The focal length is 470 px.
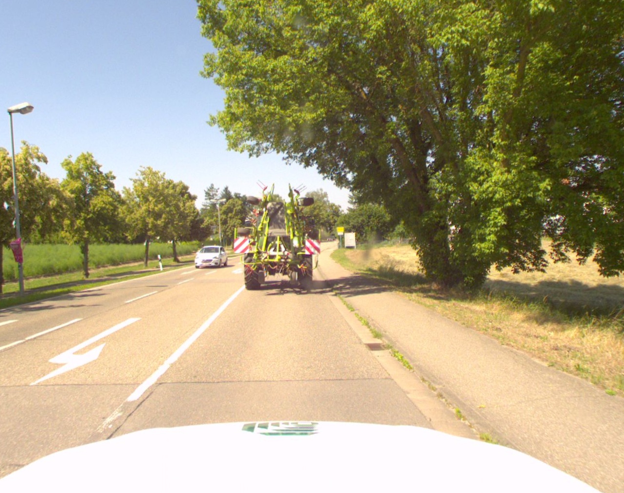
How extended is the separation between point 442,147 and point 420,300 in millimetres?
3785

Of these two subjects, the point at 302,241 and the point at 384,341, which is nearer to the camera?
the point at 384,341

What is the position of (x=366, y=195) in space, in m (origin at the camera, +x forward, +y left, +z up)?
(18.18, -1.98, 1.92)

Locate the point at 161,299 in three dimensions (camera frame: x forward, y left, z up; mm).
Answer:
(13499, 4467, -1525)

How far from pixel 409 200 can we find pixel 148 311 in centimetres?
883

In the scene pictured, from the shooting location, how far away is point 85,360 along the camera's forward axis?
244 inches

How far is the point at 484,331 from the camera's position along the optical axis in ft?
24.9

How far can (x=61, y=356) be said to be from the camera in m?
6.47

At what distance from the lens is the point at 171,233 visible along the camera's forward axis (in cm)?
3949

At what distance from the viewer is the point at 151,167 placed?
1620 inches

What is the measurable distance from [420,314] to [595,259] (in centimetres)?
396

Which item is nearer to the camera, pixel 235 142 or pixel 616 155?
pixel 616 155

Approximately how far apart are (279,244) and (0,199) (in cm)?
1525

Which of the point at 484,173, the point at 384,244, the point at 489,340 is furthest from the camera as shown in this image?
the point at 384,244

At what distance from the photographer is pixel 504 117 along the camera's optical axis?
9.13 metres

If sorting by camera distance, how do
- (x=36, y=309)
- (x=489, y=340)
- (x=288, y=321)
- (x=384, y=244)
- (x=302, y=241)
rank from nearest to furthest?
(x=489, y=340) < (x=288, y=321) < (x=36, y=309) < (x=302, y=241) < (x=384, y=244)

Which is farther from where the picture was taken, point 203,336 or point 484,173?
point 484,173

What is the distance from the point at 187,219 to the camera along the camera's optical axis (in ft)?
138

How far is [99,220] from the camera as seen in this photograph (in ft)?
99.8

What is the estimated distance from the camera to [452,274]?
1527cm

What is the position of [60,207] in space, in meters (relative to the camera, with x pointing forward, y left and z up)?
(25.25, 14.15, 2.18)

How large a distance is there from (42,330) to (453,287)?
37.6 feet

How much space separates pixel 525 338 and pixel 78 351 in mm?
6653
